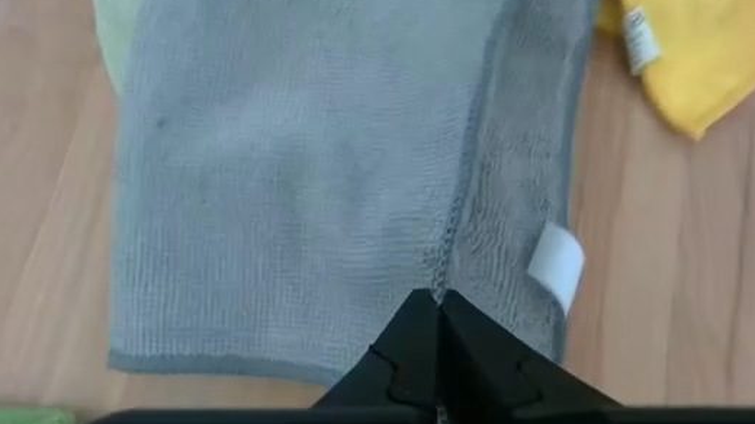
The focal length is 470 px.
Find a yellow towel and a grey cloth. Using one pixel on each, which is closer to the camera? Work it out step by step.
Yellow towel: at (729, 15), depth ≈ 18.4 cm
Grey cloth: at (349, 105), depth ≈ 15.8 cm
Depths: 15.8 < 18.4
Closer to the camera: grey cloth
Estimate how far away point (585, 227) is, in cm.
17.9
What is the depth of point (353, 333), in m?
0.145
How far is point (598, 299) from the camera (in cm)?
17.5
